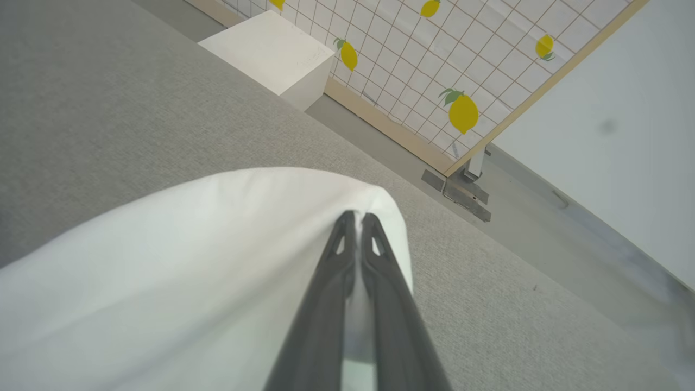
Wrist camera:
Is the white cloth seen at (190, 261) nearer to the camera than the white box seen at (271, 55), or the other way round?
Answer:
The white cloth is the nearer one.
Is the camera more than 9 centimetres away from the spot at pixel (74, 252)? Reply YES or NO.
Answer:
YES
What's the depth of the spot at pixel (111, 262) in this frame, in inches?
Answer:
Somewhere near 5.3 inches.
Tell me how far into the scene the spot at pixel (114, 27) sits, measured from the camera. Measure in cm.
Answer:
Maybe 26.0 centimetres.
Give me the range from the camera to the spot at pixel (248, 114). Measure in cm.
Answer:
26.2 centimetres.
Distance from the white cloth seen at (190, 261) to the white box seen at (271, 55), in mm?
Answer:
Best guess: 621 millimetres.
